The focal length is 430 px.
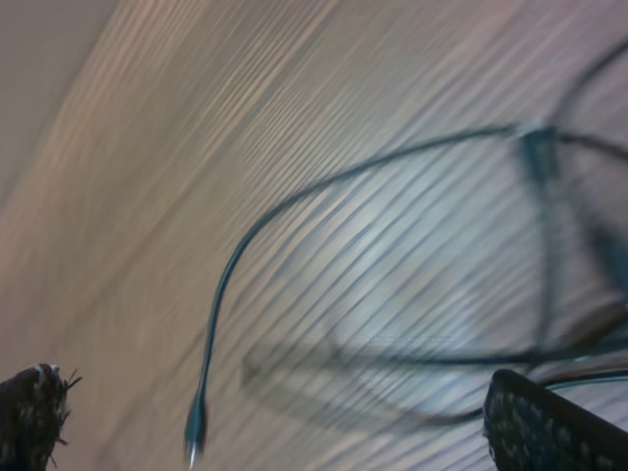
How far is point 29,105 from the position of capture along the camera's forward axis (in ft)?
1.20

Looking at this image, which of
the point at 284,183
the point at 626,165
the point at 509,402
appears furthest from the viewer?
the point at 284,183

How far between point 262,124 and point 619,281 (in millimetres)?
221

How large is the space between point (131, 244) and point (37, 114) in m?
0.17

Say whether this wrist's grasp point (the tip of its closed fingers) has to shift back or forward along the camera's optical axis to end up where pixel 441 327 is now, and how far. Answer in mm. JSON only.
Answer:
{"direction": "forward", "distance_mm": 152}

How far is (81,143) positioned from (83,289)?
13.1 centimetres

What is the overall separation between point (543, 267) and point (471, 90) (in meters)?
0.10

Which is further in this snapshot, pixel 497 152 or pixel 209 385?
pixel 209 385

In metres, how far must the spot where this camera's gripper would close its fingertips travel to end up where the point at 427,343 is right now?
0.17

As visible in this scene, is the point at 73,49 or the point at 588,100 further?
the point at 73,49

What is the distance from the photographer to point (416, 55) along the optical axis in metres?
0.25

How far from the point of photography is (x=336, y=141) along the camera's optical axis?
0.887 ft

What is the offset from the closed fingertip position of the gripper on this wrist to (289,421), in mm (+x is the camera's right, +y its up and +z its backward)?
(-9, -91, -189)

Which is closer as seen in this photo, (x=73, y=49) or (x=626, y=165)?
(x=626, y=165)

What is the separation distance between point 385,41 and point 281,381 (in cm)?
22.7

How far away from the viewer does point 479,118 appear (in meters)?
0.24

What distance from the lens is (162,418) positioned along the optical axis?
0.33m

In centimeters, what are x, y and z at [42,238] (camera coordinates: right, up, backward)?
(-26.0, -0.3, -38.6)

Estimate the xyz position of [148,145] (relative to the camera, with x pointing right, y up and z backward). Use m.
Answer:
(-0.134, 0.072, -0.332)

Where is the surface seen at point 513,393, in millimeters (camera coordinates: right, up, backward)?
(40, -32, -88)

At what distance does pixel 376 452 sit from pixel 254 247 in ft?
0.49

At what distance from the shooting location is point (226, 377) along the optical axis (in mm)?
303

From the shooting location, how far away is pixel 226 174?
303mm

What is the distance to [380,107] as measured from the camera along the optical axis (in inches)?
10.21

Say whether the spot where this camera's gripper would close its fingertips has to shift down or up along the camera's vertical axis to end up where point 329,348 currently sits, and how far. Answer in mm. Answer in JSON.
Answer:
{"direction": "down", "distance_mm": 38}

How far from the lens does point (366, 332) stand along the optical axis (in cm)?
26.3

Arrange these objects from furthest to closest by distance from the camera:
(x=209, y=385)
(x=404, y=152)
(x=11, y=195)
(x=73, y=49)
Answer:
(x=11, y=195), (x=73, y=49), (x=209, y=385), (x=404, y=152)
